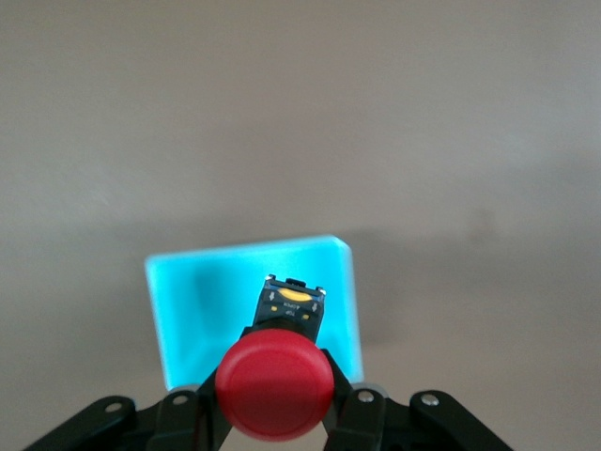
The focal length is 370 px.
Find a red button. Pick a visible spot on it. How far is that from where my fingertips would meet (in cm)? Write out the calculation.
Where the fingertips would meet: at (280, 367), depth ~ 16.4 cm
Red button: at (274, 382), depth ~ 11.9 cm
Ahead = object depth - fingertip depth = 11.9 - 16.4 = -4.5 cm
Right of the fingertips ~ 0.1 cm
Down from the fingertips ~ -1.2 cm
Straight-line distance = sqrt(ahead**2 + right**2 + down**2) = sqrt((-4.5)**2 + 0.1**2 + (-1.2)**2) = 4.7 cm
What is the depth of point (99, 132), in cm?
31.7
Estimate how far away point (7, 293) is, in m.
0.335
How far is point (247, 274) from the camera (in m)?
0.329
